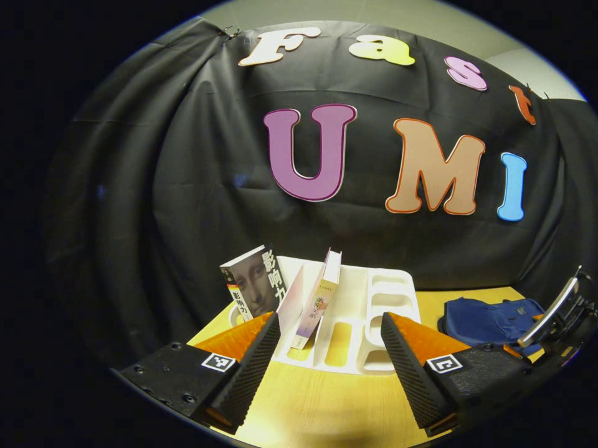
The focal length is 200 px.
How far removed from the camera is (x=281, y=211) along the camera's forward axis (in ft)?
2.05

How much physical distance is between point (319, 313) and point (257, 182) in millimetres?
461

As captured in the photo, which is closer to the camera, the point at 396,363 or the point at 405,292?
the point at 396,363

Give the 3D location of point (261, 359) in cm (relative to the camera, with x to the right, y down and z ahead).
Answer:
(-2.5, 8.6, 8.8)

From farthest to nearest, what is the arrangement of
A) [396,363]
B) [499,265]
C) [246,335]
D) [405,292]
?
[499,265] → [405,292] → [246,335] → [396,363]

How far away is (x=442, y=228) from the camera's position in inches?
20.15

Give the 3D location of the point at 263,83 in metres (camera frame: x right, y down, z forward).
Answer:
(-0.140, -0.509, 0.483)

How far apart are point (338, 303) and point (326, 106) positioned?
0.62m

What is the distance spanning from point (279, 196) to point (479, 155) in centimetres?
65.9

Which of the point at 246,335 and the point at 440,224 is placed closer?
the point at 246,335

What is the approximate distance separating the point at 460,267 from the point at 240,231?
80.5 cm

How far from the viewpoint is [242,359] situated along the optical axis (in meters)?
0.07

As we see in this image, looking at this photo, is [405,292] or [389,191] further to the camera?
[389,191]

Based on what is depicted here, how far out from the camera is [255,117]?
529 mm

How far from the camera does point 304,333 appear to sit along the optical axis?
342 millimetres

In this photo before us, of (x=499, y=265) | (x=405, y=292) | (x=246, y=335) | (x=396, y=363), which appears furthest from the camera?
(x=499, y=265)

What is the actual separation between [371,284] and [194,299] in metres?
0.62

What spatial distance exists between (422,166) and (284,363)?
0.65 meters

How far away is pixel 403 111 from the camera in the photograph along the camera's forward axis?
1.365 feet

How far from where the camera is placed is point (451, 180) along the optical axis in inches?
17.46

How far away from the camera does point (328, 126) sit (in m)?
0.48

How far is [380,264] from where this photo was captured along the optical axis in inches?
24.05

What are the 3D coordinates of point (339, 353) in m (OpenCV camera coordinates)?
(0.078, 0.335, 0.359)
